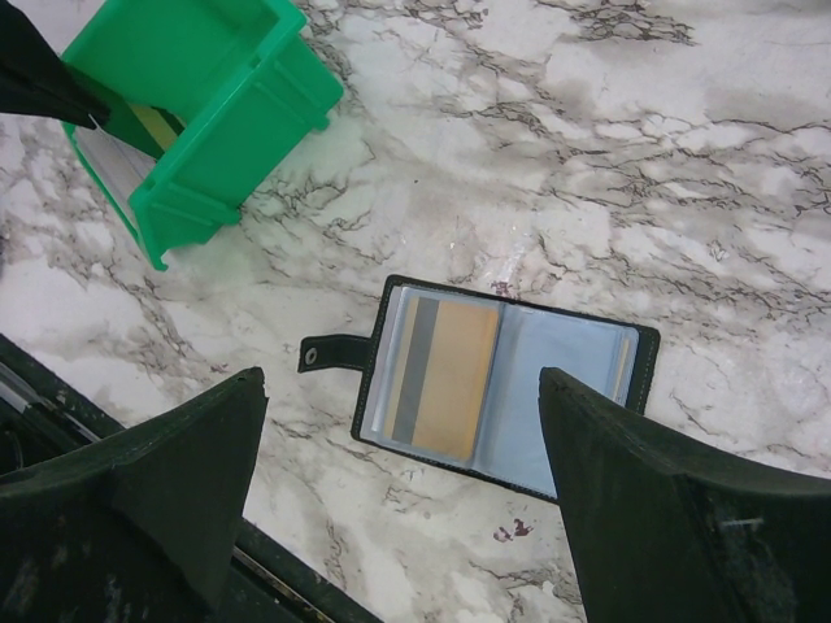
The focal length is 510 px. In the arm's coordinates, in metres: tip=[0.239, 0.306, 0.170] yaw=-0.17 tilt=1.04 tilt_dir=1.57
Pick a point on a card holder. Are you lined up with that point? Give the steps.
Card holder: pixel (451, 360)
Spot straight below the gripper: (485, 384)
Offset right in the image ≈ -0.019 m
Offset up in the image ≈ 0.015 m
Image right, in the arm's axes = (cos(yaw), sin(yaw)) = (cos(-0.17), sin(-0.17)) = (0.986, -0.169)
Image up, in the arm's axes = (-sin(yaw), cos(yaw)) = (0.169, 0.986)
Move = offset right × image right + offset up × image up = -0.019 × (0.986, -0.169) + 0.015 × (0.169, 0.986) = (-0.016, 0.018) m
Goal = tip + move = (0.239, 0.306) + (-0.016, 0.018) = (0.223, 0.324) m
Length of the move = √((-0.016)² + 0.018²) = 0.024 m
Lined up (within 0.02 m)? 0.024 ≥ 0.02, so no
